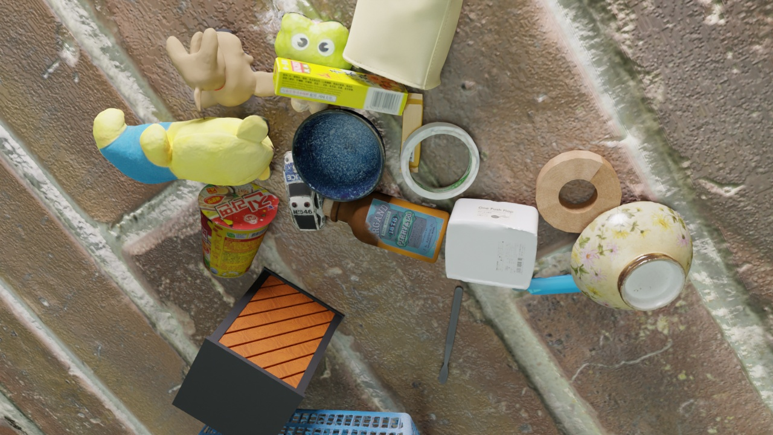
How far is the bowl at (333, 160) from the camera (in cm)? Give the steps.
Opposite edges: (292, 154), (385, 154)
Physical size ≈ 11.3 cm
Size in the image = 385 - 292 = 93 px
Focal length ≈ 550 px
Distance = focal length * physical size / size in the image = 550 * 11.3 / 93 = 66.8 cm
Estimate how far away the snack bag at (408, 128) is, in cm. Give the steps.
Opposite edges: (415, 92), (411, 171)
Physical size ≈ 9.5 cm
Size in the image = sqrt((415 - 411)^2 + (171 - 92)^2) = 79 px
Distance = focal length * physical size / size in the image = 550 * 9.5 / 79 = 66.1 cm
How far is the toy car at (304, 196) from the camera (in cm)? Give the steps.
Opposite edges: (290, 151), (307, 231)
Physical size ≈ 10.6 cm
Size in the image = sqrt((307 - 290)^2 + (231 - 151)^2) = 82 px
Distance = focal length * physical size / size in the image = 550 * 10.6 / 82 = 71.1 cm
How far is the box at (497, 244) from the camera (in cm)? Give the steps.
Opposite edges: (444, 244), (537, 244)
Physical size ≈ 11.6 cm
Size in the image = 537 - 444 = 93 px
Distance = focal length * physical size / size in the image = 550 * 11.6 / 93 = 68.6 cm
